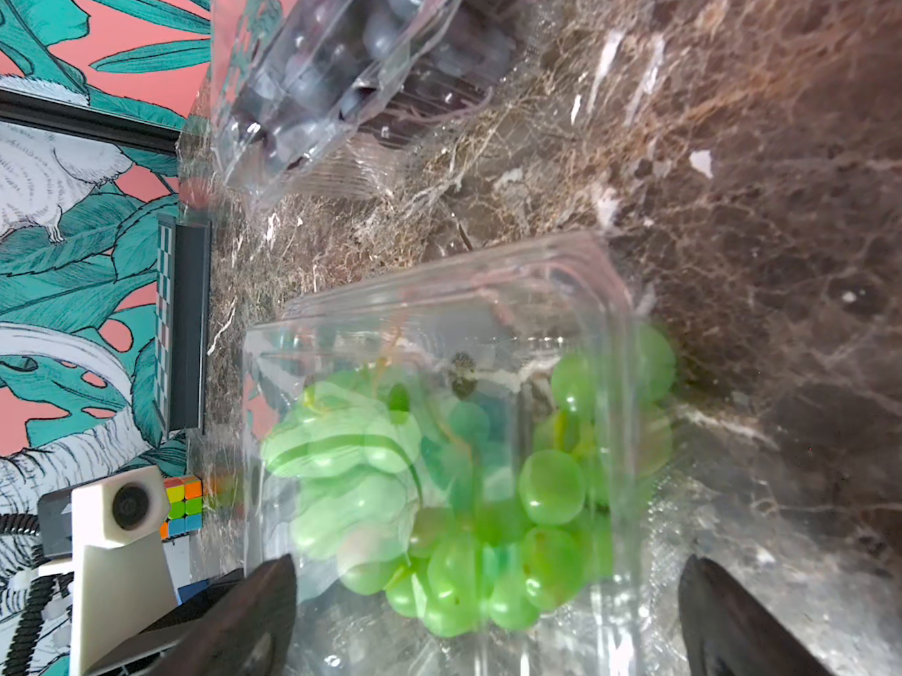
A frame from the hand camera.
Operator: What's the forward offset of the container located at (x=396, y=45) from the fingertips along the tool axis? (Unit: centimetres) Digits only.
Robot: 8.2
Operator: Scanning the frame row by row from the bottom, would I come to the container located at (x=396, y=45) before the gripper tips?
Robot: no
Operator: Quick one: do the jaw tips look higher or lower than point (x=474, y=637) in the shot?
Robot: higher
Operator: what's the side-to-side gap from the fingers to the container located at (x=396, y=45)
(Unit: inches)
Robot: left by 1.0
